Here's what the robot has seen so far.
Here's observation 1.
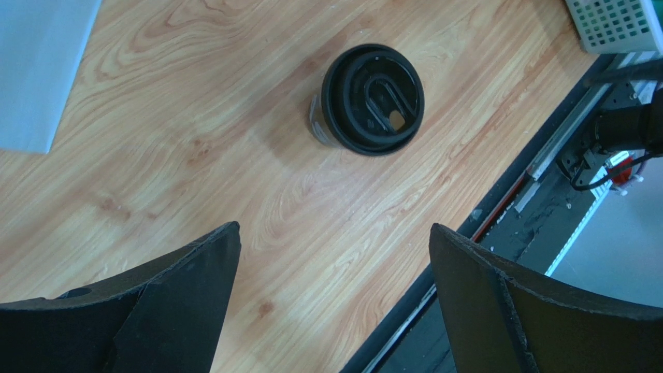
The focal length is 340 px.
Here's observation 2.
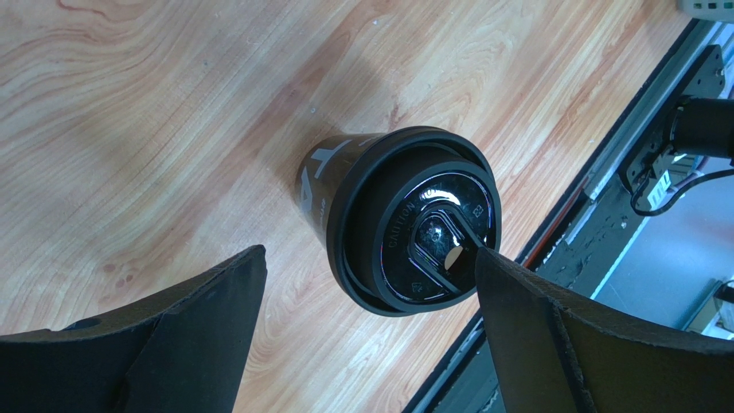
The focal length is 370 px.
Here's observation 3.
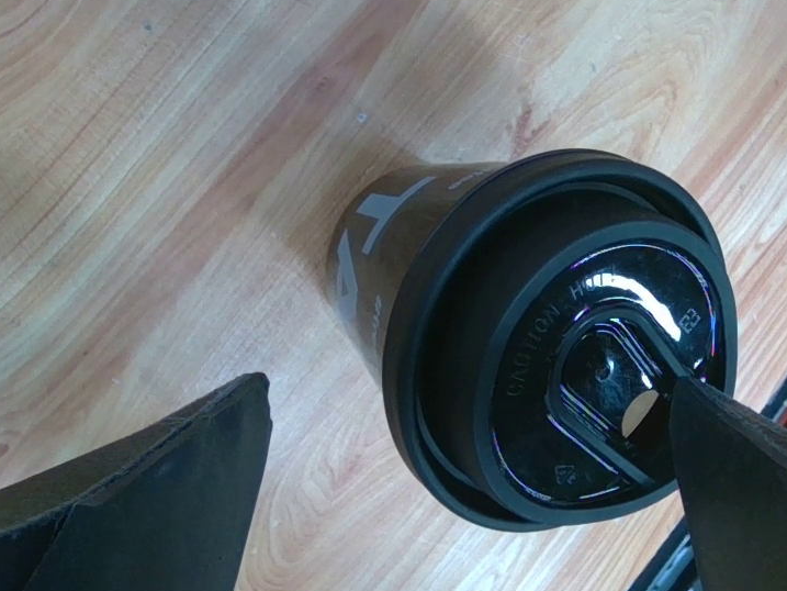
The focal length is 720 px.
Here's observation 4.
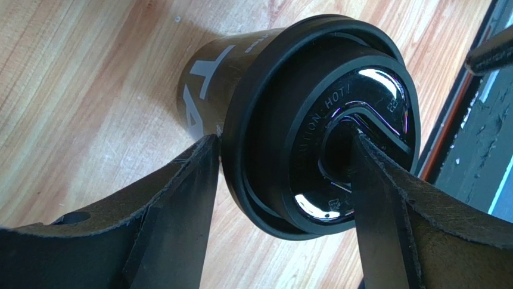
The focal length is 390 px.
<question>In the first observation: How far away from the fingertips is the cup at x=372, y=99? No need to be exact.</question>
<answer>Around 14 centimetres, I'd say.</answer>
